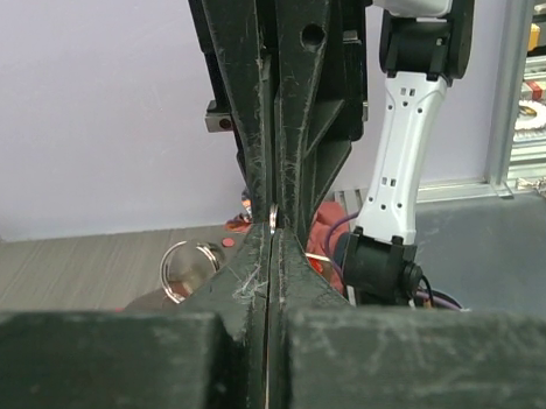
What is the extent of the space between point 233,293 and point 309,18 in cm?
11.0

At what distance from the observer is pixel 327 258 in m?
0.678

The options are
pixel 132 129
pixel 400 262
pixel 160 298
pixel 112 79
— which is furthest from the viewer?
pixel 132 129

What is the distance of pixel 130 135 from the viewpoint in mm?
814

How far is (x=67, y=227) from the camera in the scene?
93.6 centimetres

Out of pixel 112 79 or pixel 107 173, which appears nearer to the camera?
pixel 112 79

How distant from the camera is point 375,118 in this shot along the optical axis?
0.792 meters

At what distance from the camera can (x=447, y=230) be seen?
0.750 m

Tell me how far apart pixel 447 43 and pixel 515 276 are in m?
0.361

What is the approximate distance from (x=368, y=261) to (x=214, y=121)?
349 millimetres

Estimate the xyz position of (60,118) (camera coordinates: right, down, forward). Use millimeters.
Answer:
(-377, -153, 798)

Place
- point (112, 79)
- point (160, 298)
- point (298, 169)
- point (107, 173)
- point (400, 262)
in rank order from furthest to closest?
point (107, 173)
point (112, 79)
point (160, 298)
point (400, 262)
point (298, 169)

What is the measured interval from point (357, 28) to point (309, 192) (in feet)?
0.258

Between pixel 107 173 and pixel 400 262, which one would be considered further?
pixel 107 173

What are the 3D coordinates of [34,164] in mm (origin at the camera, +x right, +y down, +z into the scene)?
(-449, -75, 853)

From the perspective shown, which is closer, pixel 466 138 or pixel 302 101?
pixel 302 101

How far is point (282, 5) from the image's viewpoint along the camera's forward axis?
159 mm

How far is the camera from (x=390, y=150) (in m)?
0.517

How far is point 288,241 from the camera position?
0.126 m

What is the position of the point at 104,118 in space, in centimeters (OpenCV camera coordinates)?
(-29.7, -15.2, 79.6)

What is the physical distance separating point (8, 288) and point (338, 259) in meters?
0.559

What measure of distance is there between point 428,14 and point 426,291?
368mm

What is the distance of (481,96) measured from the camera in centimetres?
75.1
